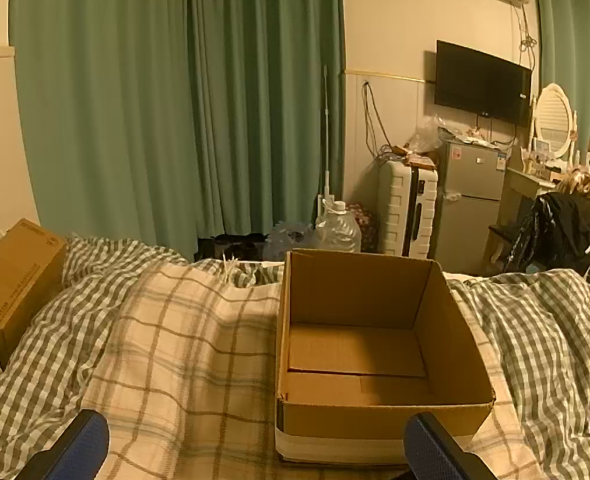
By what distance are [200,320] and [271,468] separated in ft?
0.712

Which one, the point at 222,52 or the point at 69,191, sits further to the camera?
the point at 222,52

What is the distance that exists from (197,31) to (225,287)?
5.256 feet

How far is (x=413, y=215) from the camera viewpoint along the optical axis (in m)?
1.508

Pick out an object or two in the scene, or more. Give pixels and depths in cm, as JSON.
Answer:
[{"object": "open cardboard box", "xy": [386, 355], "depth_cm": 44.1}, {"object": "beige plaid blanket", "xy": [176, 379], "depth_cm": 37.4}]

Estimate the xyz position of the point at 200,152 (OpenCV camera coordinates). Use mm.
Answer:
(-479, -472, 1803)

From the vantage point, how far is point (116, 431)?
29.2 centimetres

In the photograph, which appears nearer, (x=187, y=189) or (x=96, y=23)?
(x=96, y=23)

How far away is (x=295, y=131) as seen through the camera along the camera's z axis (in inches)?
70.21

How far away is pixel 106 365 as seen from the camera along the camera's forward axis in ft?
1.172

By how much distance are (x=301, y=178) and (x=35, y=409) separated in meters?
1.675

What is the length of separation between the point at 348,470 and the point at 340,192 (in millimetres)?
1640

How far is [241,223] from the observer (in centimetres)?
197.5

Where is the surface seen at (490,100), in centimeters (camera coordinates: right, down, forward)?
(111.5, -84.9, 173.8)

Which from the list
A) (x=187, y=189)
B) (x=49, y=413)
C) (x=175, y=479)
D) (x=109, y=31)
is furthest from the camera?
(x=187, y=189)

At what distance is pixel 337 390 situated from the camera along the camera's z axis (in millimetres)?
388

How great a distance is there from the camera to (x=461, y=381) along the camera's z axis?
311 mm

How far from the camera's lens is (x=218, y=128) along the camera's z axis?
1.806 m
